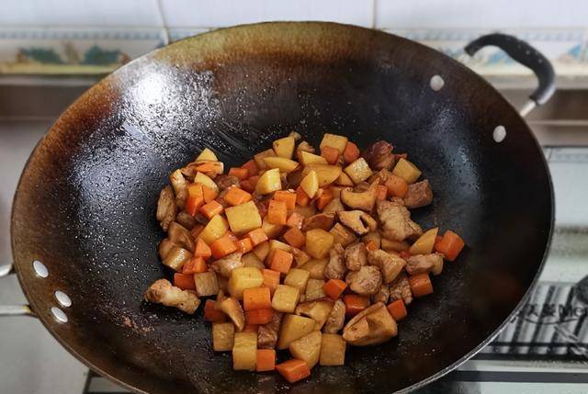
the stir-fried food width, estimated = 19.7cm
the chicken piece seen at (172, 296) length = 3.4cm
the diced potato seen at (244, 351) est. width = 1.5cm
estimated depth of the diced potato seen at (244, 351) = 53.4cm
